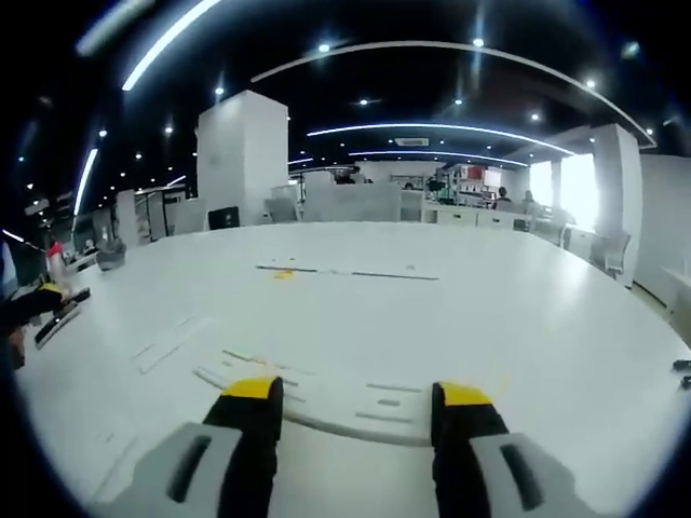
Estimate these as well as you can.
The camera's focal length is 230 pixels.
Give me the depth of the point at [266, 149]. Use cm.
It's roughly 262.9 centimetres from the lens.
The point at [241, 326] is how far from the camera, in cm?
18.0 centimetres or so.
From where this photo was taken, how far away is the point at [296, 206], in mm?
It's about 2462 millimetres away.
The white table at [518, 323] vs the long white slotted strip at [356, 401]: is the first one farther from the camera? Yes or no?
Yes
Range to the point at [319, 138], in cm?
Estimated at 429.2 centimetres.
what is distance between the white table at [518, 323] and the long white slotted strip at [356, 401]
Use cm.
It's about 15.1 centimetres.
